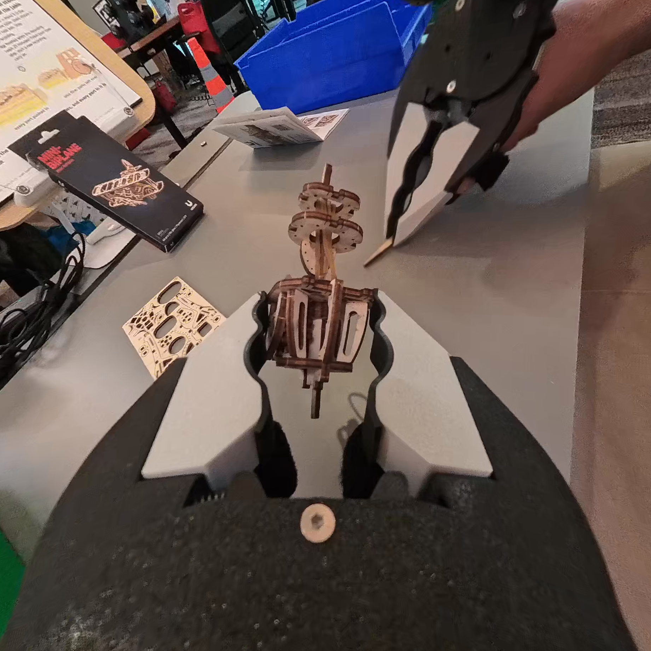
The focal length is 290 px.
(1) Work out how far the wooden model at pixel [319, 316] is from the camera's viewpoint. (in mm) A rough figure will do.
Solution: I'd estimate 119 millimeters.
(2) For this photo, is the leaflet at pixel [273, 128] or the punched-out sheet at pixel [172, 329] closer to the camera?
Solution: It's the punched-out sheet.
(3) depth from camera for the box at pixel [129, 183]
(in mm) A rough figure will do.
Solution: Estimated at 394 millimeters.
(4) Say how much deeper the bin at pixel [325, 58] sits than pixel [27, 634]. (in mm) A rough figure will do.
Solution: The bin at pixel [325, 58] is 412 millimeters farther back.
(5) Guess how far pixel [321, 533] is from the lens. (in mm) A rough figure will do.
Solution: It's about 50 millimeters away.
(6) Is the camera closer to pixel [467, 394] than to the desk at pixel [461, 335]?
Solution: yes
(7) Which has more distance from the camera: pixel [323, 92] or pixel [35, 231]?
Solution: Pixel [35, 231] is the more distant one.
